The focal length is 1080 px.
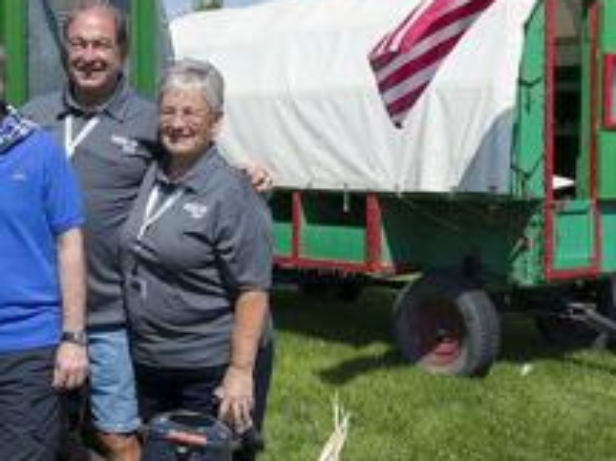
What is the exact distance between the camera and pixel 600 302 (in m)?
9.90

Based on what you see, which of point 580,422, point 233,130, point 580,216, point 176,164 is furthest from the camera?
point 233,130

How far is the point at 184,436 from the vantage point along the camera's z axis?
10.3 feet

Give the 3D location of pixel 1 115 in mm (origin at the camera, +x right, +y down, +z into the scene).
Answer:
(-994, -370, 3399)

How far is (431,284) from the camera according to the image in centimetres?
891

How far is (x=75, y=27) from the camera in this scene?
3.60 m

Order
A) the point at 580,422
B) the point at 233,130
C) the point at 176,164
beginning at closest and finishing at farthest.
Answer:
1. the point at 176,164
2. the point at 580,422
3. the point at 233,130

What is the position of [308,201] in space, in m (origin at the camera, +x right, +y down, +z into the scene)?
(-0.01, -0.28, 10.48)

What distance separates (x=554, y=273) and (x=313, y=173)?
2427 millimetres

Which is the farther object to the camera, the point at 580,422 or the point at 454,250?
the point at 454,250

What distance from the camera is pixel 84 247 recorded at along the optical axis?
3695mm

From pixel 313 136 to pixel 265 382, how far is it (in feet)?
20.9

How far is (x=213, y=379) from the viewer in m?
3.75

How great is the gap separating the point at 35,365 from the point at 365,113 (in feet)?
21.8

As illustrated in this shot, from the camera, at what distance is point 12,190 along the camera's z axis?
3.29 meters

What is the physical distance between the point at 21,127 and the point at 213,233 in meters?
0.71

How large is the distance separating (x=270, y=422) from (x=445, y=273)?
2465 millimetres

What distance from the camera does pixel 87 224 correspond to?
12.4ft

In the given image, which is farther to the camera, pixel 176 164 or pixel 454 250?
pixel 454 250

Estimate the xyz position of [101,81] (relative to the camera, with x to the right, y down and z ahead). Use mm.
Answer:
(-720, -519, 3688)

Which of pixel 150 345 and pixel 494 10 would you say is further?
pixel 494 10

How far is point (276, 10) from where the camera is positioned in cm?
1129

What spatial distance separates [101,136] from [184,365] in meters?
0.85
